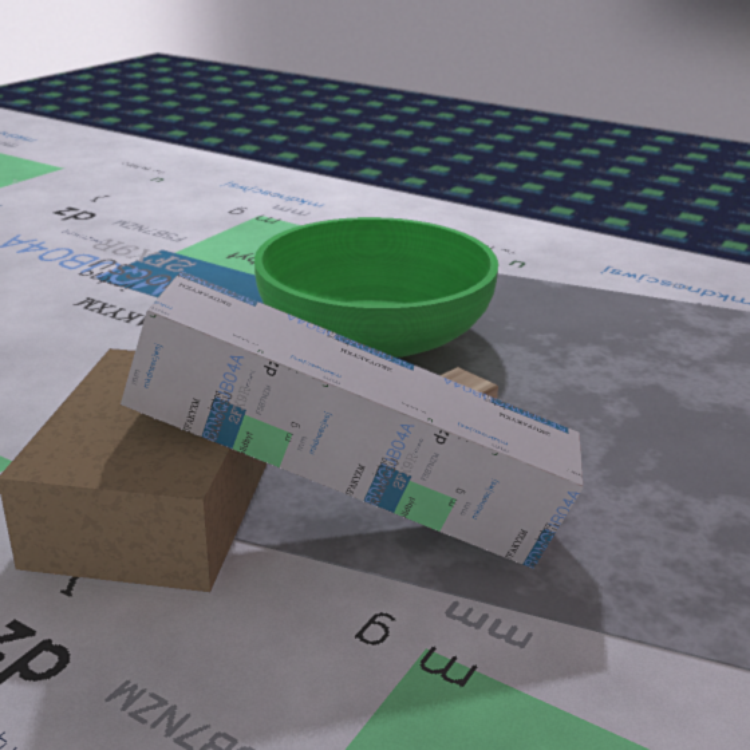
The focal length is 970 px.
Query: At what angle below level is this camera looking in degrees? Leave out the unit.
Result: 28
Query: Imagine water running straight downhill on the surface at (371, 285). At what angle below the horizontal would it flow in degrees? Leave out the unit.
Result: 34
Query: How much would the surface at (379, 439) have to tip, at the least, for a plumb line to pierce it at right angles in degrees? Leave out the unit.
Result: 90
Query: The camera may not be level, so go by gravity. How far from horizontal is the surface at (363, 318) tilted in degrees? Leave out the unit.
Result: 87
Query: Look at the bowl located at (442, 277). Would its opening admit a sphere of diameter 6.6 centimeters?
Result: Yes
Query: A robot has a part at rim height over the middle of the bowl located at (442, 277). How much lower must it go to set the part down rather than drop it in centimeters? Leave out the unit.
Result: 4.3
